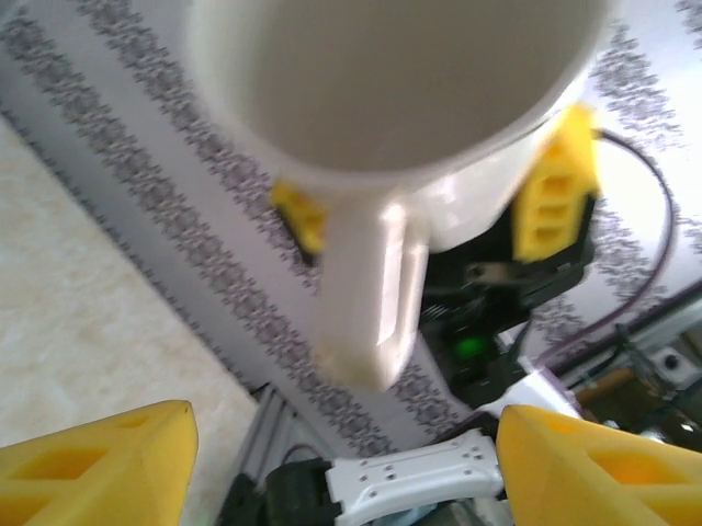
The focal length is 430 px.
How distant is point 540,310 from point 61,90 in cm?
85.0

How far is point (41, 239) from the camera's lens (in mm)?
540

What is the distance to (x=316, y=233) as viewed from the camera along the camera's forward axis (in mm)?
178

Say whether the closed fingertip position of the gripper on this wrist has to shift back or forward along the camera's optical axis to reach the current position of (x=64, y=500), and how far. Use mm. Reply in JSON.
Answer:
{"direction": "back", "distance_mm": 38}

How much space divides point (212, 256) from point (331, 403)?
339 millimetres

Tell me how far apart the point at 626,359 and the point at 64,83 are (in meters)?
1.006

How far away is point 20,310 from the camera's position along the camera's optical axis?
45.5 centimetres

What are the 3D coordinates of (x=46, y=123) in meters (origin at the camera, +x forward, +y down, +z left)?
(0.687, -0.231, 0.478)

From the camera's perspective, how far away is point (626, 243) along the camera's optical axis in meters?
0.681

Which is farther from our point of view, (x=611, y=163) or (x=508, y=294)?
(x=611, y=163)

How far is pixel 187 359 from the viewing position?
0.634 meters

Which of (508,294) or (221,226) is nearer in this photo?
(508,294)

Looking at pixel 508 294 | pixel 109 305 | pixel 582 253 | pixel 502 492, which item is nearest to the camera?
pixel 582 253

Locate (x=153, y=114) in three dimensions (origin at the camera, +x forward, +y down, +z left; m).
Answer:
(0.676, -0.240, 0.301)

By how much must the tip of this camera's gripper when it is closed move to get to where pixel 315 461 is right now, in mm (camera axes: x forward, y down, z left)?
(378, 180, 32)

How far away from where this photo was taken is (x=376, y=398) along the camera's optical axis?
78.0cm

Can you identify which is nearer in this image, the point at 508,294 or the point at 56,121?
the point at 508,294

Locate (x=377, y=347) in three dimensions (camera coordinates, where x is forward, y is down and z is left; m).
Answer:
(0.087, 0.016, -0.007)

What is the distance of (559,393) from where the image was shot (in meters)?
0.420

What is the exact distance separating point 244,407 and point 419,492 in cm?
32.6

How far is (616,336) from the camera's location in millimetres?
707

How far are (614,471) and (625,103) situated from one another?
2.367ft

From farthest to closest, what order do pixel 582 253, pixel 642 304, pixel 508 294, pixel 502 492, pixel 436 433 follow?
1. pixel 436 433
2. pixel 642 304
3. pixel 502 492
4. pixel 508 294
5. pixel 582 253

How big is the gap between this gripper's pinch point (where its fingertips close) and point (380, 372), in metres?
0.015

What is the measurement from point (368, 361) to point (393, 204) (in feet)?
0.105

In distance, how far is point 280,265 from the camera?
0.727m

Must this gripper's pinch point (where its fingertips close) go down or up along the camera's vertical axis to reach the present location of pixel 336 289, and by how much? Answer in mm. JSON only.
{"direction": "up", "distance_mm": 29}
